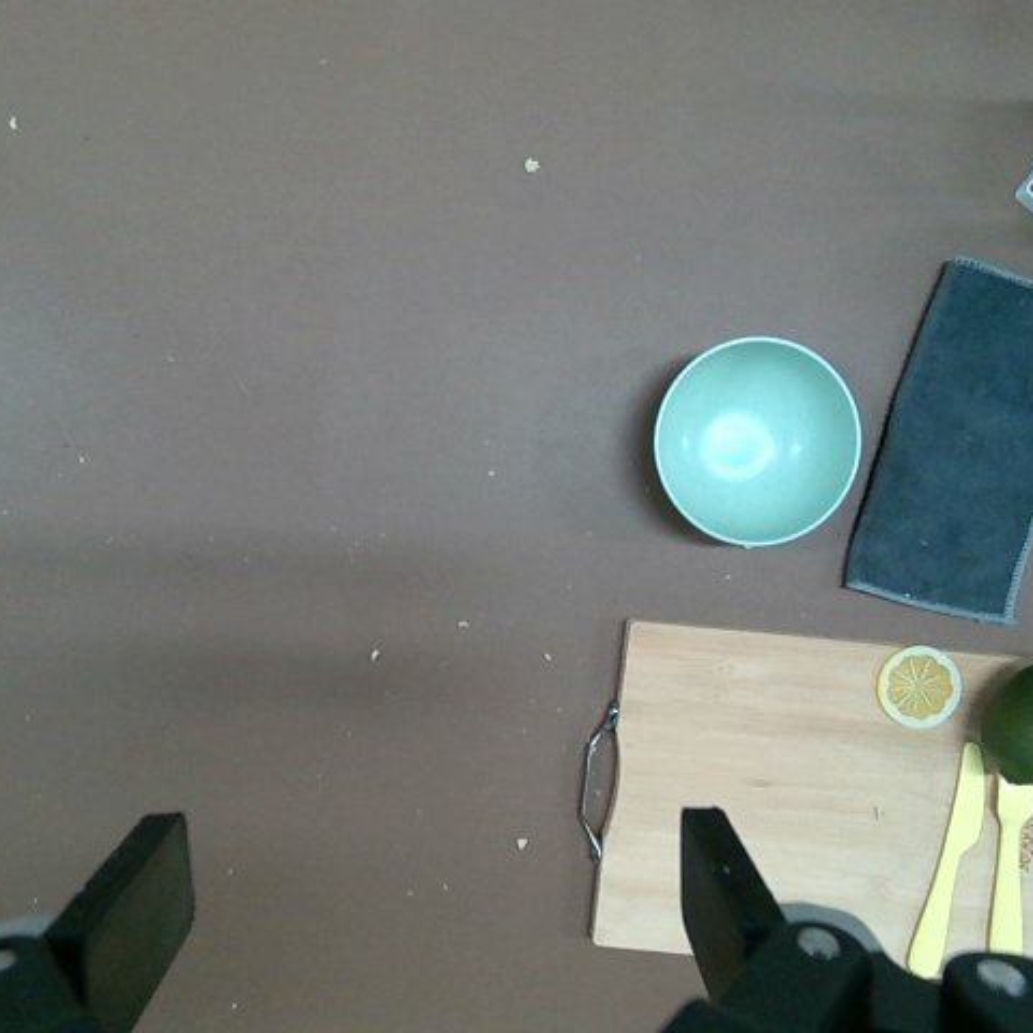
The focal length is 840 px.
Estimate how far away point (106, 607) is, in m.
0.584
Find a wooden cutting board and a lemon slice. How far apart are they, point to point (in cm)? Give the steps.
Wooden cutting board: at (769, 730), depth ≈ 57.6 cm
Lemon slice: at (922, 683), depth ≈ 57.3 cm
Difference in the image plane ≈ 11.0 cm
Depth difference = 57.6 − 57.3 = 0.3 cm
Distance = √(difference in the image plane² + depth difference²) = √(11.0² + 0.3²) = 11.0 cm
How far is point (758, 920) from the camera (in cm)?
11.3
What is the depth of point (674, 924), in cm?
58.5
